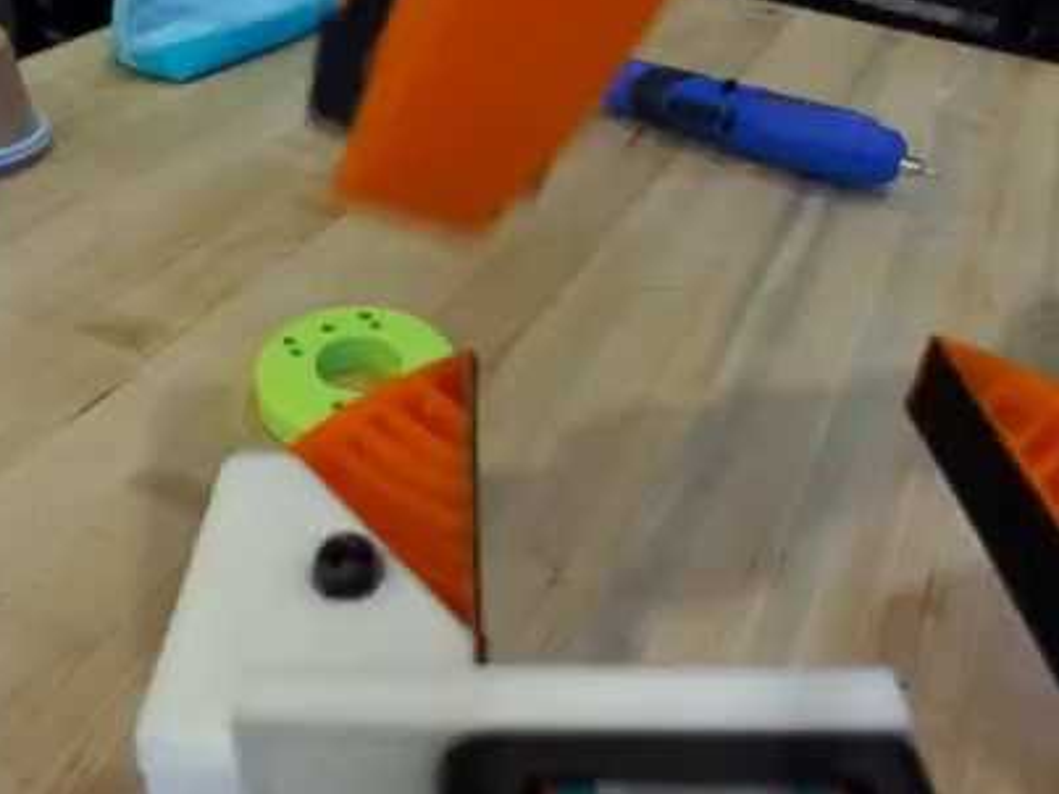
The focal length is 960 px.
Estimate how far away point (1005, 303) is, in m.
0.518
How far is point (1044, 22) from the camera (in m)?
1.510
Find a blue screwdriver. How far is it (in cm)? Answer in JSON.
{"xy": [815, 140], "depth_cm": 59.1}
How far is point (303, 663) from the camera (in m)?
0.132
